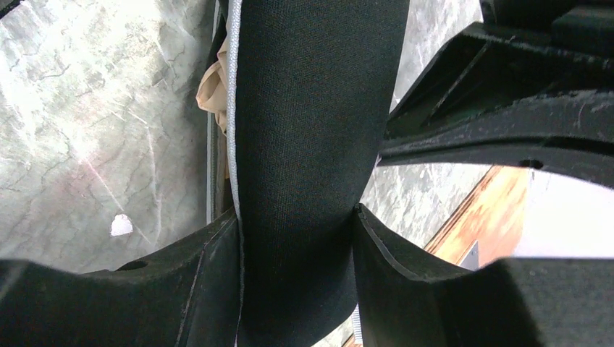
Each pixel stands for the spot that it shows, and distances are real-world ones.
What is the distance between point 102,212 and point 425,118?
15.3 centimetres

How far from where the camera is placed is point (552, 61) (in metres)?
0.121

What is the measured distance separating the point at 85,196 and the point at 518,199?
54.5cm

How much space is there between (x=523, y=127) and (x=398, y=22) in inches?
2.60

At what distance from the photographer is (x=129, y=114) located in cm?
12.6

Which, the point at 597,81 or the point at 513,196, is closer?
the point at 597,81

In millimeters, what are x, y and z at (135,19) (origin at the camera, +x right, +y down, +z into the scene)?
(-68, -58, 119)

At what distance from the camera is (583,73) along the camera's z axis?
0.364 feet

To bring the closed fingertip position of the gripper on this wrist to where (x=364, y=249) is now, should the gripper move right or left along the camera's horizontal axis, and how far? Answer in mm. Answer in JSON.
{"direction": "right", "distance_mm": 24}

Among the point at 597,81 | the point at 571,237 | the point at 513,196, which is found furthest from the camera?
the point at 571,237

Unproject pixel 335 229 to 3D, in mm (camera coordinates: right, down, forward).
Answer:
(9, 23, 128)

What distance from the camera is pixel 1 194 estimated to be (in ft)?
0.350

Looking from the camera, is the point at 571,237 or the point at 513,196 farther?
the point at 571,237

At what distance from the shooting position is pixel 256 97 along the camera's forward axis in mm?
102

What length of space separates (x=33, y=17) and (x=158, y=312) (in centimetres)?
10.5

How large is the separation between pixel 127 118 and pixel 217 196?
0.054 m

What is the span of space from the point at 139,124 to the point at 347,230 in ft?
0.320

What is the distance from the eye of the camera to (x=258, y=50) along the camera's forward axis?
3.91 inches

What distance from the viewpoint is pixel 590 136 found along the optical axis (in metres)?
0.113

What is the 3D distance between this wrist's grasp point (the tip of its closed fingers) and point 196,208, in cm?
5.2

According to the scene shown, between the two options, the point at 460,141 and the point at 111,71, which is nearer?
the point at 111,71

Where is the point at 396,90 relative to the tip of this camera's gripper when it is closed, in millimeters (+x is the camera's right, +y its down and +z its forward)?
(68, -80, 85)

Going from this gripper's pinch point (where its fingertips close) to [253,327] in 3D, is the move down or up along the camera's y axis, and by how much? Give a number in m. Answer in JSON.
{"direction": "down", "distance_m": 0.044}

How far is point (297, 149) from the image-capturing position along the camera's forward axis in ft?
0.360

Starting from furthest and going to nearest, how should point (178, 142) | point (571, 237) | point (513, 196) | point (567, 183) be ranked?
point (567, 183) > point (571, 237) > point (513, 196) > point (178, 142)

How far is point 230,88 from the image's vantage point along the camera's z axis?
0.103 metres

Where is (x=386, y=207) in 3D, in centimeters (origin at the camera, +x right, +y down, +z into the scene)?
(6.3, 3.0, 26.7)
